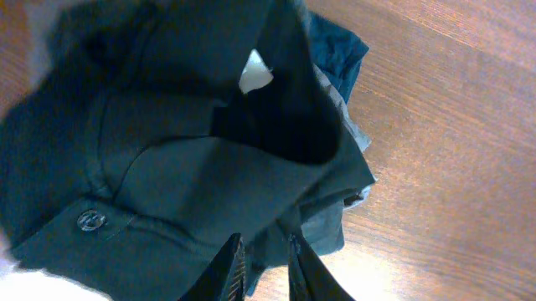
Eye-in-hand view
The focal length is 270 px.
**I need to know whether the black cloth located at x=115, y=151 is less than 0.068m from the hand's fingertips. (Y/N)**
N

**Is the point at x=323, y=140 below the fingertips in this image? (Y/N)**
N

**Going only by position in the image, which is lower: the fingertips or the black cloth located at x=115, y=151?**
the fingertips

